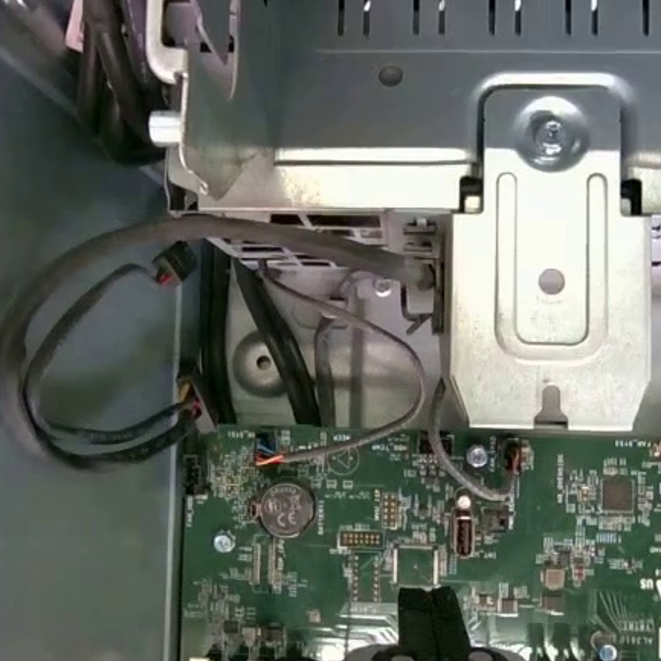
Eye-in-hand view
Prompt: what is distance of the coin battery at column 287, row 507 to the camera
Response: Around 22.1 centimeters

